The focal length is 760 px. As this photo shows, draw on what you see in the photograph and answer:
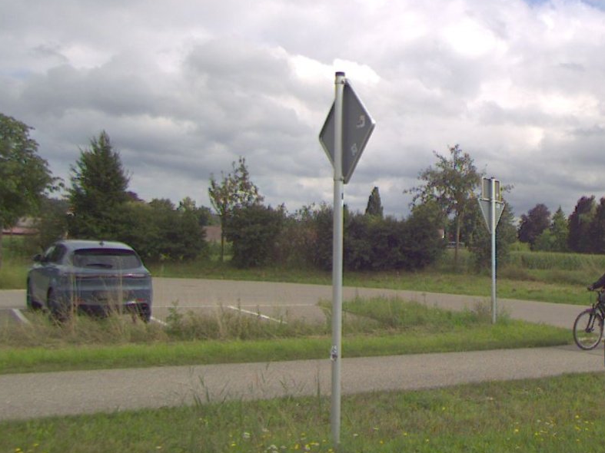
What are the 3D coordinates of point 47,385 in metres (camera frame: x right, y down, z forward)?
(-2.84, 1.74, 8.92)

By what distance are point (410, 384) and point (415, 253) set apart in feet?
78.0

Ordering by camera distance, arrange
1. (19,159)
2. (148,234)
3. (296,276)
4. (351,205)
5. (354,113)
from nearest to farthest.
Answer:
(354,113), (19,159), (296,276), (351,205), (148,234)

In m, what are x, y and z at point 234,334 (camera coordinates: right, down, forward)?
(-1.19, 1.89, 13.92)

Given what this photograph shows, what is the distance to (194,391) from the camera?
8.66 m

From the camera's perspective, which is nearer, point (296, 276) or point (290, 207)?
point (296, 276)

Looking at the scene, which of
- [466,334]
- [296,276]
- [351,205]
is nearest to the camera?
[466,334]

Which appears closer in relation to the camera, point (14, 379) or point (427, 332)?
point (14, 379)

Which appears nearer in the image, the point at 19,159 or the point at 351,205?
the point at 19,159

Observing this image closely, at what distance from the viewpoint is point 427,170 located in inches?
1232

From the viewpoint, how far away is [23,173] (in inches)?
1035

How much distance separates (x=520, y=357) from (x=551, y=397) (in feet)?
7.09

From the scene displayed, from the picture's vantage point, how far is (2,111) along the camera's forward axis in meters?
26.3

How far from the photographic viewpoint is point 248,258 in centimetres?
3542

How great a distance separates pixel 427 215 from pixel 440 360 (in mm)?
23164

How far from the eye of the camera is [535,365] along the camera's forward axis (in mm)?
10643

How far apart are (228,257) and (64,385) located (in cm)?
2652

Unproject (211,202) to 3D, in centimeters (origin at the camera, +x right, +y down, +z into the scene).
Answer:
(-413, -107, 3623)

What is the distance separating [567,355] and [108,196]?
29913 mm

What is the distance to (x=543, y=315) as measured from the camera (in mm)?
17832

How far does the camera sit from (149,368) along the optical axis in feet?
33.1

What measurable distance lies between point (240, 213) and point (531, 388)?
25.8 meters

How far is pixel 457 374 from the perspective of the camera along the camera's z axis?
977 cm
